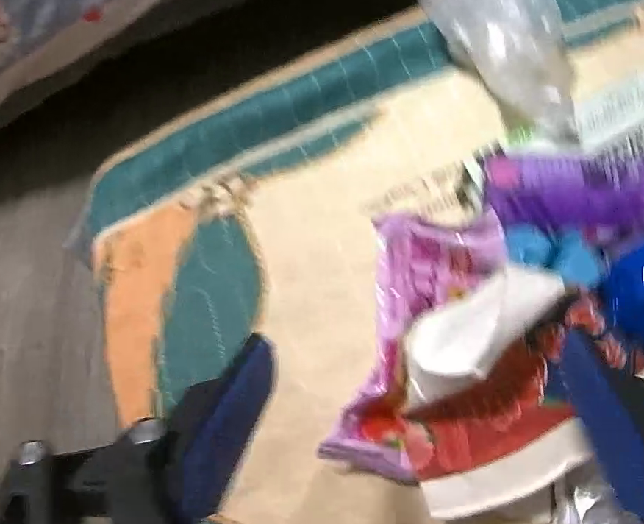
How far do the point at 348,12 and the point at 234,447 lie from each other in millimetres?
705

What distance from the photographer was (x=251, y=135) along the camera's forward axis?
0.888ft

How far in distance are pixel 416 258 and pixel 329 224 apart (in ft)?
0.217

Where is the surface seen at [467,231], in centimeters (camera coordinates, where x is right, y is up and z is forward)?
(5.8, 1.2, 17.4)

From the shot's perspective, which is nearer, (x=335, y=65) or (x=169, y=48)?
(x=335, y=65)

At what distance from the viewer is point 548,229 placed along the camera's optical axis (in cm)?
16.4

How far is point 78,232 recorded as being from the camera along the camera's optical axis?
13.75 inches

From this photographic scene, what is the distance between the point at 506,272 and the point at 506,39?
0.472 feet

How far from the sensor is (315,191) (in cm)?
24.8

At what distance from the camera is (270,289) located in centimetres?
23.3

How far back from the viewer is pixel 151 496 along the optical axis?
6.4cm

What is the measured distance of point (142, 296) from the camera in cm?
25.5

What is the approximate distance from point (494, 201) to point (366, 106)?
12.3 centimetres

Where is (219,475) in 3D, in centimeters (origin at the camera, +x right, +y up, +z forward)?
(-2.3, -4.4, 8.5)

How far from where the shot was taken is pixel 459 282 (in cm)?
17.7

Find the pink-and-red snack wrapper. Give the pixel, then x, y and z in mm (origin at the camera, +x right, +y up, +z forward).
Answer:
(400,300), at (31, -16, 182)

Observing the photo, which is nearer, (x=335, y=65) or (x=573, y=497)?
(x=573, y=497)
